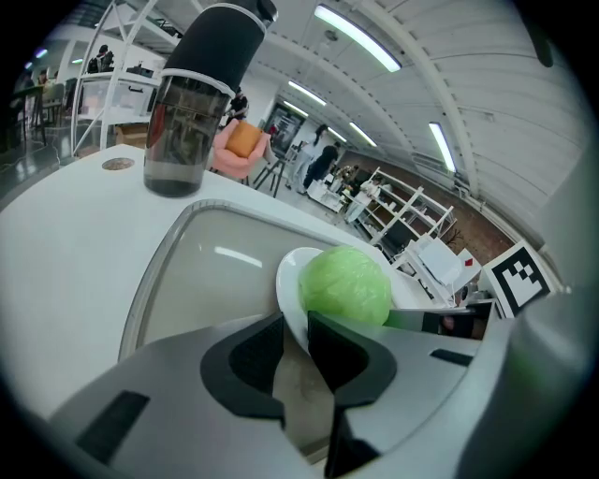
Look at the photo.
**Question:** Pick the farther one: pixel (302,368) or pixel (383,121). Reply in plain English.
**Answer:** Pixel (383,121), it's more distant.

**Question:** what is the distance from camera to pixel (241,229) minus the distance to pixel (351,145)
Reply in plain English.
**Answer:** Something like -505 cm.

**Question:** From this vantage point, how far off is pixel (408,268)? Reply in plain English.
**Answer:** About 242 cm from the camera.

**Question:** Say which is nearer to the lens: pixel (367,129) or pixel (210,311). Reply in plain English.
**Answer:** That would be pixel (210,311).

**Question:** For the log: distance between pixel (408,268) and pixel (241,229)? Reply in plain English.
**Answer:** About 327 cm, straight-line.

